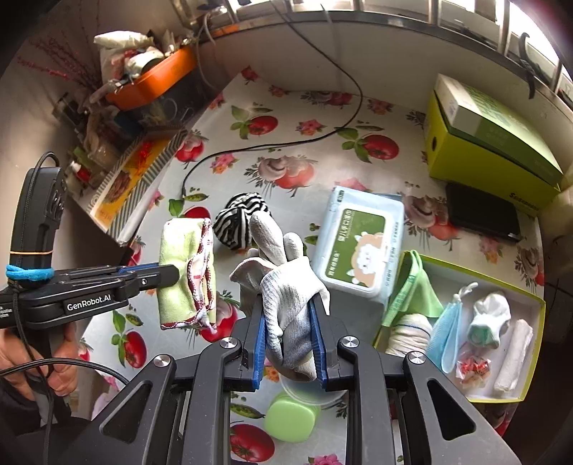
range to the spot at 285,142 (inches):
15.3
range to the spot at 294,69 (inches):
15.4
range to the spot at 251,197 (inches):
11.7
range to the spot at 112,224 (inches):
15.1
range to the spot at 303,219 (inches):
12.3
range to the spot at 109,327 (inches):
12.2
